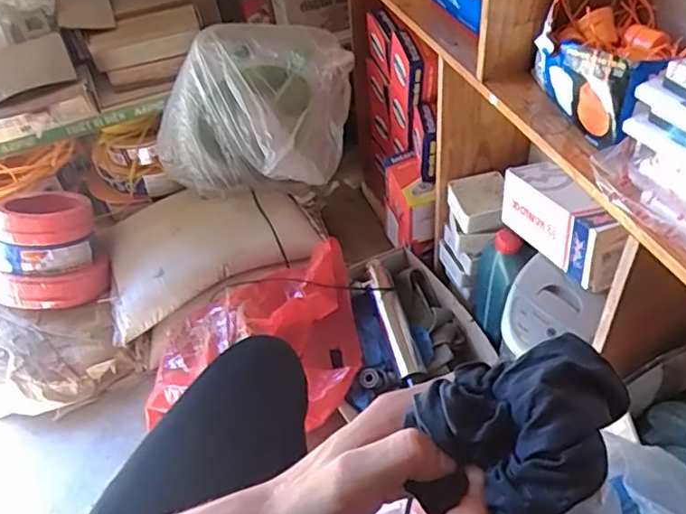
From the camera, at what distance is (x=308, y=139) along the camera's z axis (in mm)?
1391

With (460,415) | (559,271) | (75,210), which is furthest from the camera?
(75,210)

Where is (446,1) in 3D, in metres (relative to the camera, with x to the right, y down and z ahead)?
(0.185, -0.460, 1.068)

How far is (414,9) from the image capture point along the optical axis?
1.172 m

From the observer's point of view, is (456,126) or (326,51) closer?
(456,126)

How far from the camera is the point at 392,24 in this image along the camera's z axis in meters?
1.287

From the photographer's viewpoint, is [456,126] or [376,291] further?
[376,291]

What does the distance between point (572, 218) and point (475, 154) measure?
1.146ft

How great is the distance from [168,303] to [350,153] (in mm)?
661

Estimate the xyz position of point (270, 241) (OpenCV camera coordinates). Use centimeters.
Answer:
(-17.1, -3.7, 142.4)

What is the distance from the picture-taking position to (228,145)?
144.3 centimetres

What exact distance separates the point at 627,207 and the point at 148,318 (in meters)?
1.062

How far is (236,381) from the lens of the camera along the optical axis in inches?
31.46

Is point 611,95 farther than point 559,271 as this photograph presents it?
No

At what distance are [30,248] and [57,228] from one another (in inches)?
2.89

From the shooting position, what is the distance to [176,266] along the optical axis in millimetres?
1479

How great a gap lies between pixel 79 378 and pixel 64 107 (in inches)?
24.37

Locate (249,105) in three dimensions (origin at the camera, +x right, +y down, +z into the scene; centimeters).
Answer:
(-21.1, -34.2, 135.1)

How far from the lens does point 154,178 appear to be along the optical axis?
5.058 feet

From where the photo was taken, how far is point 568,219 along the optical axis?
89.1cm

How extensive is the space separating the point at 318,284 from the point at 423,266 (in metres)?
0.245

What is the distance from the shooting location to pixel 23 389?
134.8cm

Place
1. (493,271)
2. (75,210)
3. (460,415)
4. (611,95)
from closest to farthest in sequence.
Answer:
(460,415) → (611,95) → (493,271) → (75,210)
